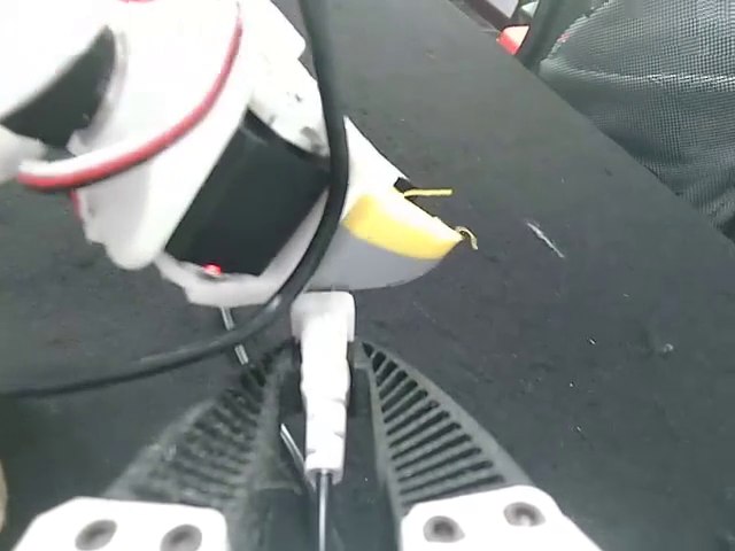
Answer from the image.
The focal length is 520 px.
Q: Who's closer to the camera, pixel x=673, y=66 or pixel x=295, y=520?
(A) pixel x=673, y=66
(B) pixel x=295, y=520
A: (B)
Q: Find the distance between pixel x=465, y=300 and the camera.
(A) 15.3 cm
(B) 28.6 cm
A: (B)
Q: What distance separates pixel x=492, y=188 from the camera?
(A) 35.3 cm
(B) 17.8 cm
(C) 69.9 cm
(D) 138.6 cm
A: (A)
Q: Along the viewing direction, how far away is pixel x=575, y=481?
(A) 23.8 cm
(B) 11.9 cm
A: (A)
Q: Let me know the depth of pixel x=28, y=231.
(A) 24.4 cm
(B) 12.0 cm
A: (A)
Q: Guess how far pixel x=18, y=264 is from the lens.
(A) 36.3 cm
(B) 23.3 cm
A: (B)
